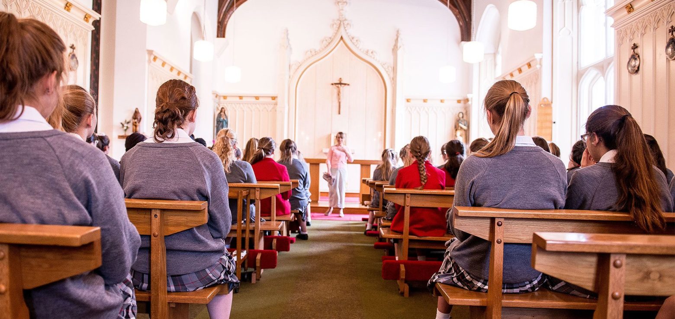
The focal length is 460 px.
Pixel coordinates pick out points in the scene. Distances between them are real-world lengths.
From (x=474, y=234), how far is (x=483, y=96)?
9697 millimetres

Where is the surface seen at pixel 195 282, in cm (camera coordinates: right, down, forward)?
(-59, 51, 192)

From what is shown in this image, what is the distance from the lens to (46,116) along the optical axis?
1130 millimetres

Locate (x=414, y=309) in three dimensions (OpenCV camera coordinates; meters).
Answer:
(0.49, 0.97, 2.96)

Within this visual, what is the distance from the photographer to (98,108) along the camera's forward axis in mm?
6465

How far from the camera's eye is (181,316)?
201 cm

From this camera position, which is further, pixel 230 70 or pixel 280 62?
pixel 280 62

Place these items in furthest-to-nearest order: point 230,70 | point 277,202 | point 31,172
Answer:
point 230,70
point 277,202
point 31,172

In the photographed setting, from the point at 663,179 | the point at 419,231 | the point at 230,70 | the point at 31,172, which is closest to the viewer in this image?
the point at 31,172

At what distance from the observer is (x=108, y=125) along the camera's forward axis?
6508 mm

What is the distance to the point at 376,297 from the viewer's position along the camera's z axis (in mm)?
3207

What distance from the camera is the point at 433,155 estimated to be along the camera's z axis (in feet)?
36.8

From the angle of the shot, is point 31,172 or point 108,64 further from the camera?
point 108,64

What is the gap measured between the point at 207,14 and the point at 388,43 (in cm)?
432

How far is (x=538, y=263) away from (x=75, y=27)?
247 inches

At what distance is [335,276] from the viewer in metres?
3.74

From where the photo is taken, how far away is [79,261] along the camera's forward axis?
3.30ft

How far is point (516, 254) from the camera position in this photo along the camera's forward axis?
5.79 feet

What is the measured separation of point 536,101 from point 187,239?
6.55m

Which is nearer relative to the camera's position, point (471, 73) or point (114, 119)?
point (114, 119)

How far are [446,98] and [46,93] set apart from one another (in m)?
10.8

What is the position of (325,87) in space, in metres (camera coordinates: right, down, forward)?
(-0.30, -1.80, 11.51)

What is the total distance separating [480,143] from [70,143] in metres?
2.87
